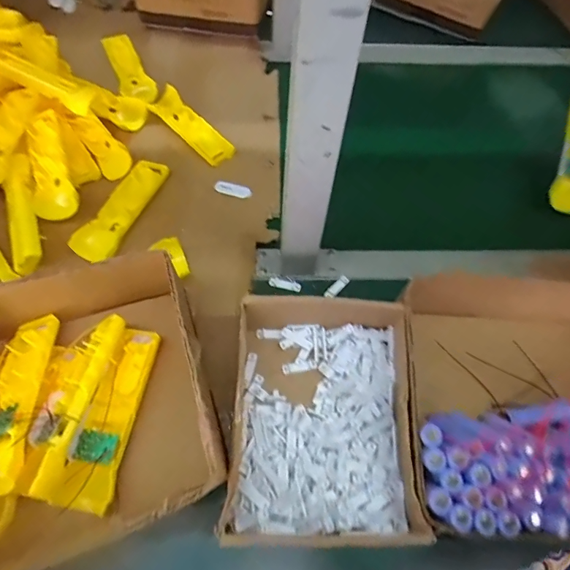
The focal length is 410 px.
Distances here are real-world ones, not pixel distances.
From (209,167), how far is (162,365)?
0.921 ft

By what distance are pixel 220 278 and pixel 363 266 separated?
7.02 inches

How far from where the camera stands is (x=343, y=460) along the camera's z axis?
0.381 m

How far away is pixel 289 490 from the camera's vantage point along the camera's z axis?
0.362 meters

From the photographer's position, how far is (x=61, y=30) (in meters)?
0.690

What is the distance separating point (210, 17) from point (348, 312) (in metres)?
0.535

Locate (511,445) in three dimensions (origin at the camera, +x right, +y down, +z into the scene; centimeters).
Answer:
(19.5, 13.8, 35.2)

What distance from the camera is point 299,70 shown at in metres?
0.268

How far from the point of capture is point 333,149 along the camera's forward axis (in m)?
0.321

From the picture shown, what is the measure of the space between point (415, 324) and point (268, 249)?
19.5cm

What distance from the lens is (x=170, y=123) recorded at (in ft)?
1.925

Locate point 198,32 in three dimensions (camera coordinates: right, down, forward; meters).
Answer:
(-0.143, -0.418, 0.675)

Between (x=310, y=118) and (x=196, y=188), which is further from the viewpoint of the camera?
(x=196, y=188)

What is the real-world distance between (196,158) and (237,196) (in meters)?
0.087

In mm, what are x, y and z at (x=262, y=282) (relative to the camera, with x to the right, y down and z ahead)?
(-27, -3, 489)

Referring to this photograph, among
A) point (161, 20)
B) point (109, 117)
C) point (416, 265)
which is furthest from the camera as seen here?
point (161, 20)

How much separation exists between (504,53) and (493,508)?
0.696 m

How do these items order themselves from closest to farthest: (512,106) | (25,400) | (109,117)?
(25,400) < (109,117) < (512,106)

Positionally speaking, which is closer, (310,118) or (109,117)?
(310,118)

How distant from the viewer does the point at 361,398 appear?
1.341 ft

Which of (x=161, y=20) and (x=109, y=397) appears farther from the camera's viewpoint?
(x=161, y=20)

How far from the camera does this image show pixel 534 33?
704 millimetres

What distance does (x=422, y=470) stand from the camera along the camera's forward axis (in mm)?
342
